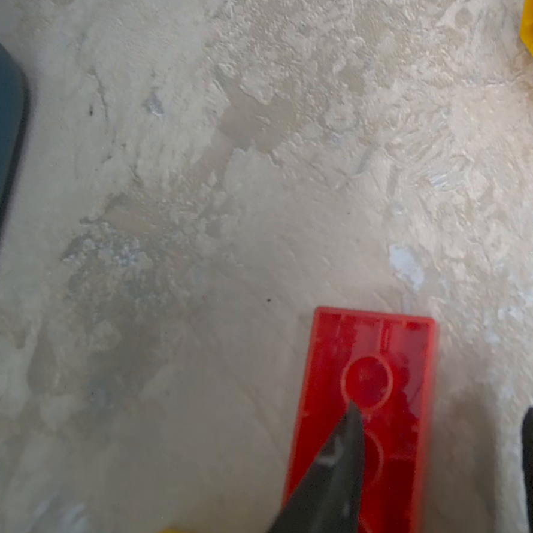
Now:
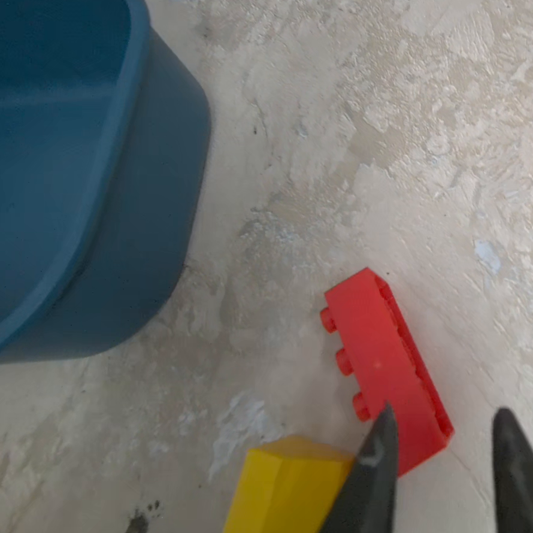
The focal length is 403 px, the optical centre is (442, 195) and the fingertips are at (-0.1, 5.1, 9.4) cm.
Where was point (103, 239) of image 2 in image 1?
out of view
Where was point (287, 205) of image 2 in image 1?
[131, 212]
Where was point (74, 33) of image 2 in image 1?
out of view
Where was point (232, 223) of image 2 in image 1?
[52, 241]
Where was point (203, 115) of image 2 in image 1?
[15, 93]
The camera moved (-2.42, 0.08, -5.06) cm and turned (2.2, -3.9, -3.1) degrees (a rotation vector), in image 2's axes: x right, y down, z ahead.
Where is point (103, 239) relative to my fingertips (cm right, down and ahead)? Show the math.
Match in image 1: out of view, so can't triangulate
Depth by eye ≈ 14.4 cm
Right of the camera = (x - centre x) * depth / focal length = (103 - 442) * 14.4 / 403 = -12.1 cm
Down from the camera = (y - centre y) * depth / focal length = (239 - 195) * 14.4 / 403 = 1.6 cm
From the fingertips = (right, down, depth) - fingertips = (-12.1, 1.6, 14.4) - (-0.1, 5.1, 9.4) = (-12.0, -3.5, 5.0) cm
Between the fingers? no
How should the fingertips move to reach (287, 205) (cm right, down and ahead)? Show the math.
Match in image 1: (131, 212)
Lens distortion: small
Without the rotation = (131, 212) rotated by (-2.2, 3.9, 3.1) degrees = (171, 211)
Parallax in x = 171 - 287 = -116 px
Pixels from centre = 171 - 442 = -271 px
Depth = (focal length * move right - pixels from centre * move ahead) / parallax = (403 * (-2.42) - (-271) * (-5.06)) / (-116) = (-975.26 - 1371.26) / (-116) = -2346.52 / (-116) = 20.2 cm
Right of the camera = (x - centre x) * depth / focal length = (287 - 442) * 20.2 / 403 = -7.8 cm
Down from the camera = (y - centre y) * depth / focal length = (205 - 195) * 20.2 / 403 = 0.5 cm
From the fingertips = (right, down, depth) - fingertips = (-7.8, 0.5, 20.2) - (-0.1, 5.1, 9.4) = (-7.7, -4.6, 10.8) cm
Between the fingers? no
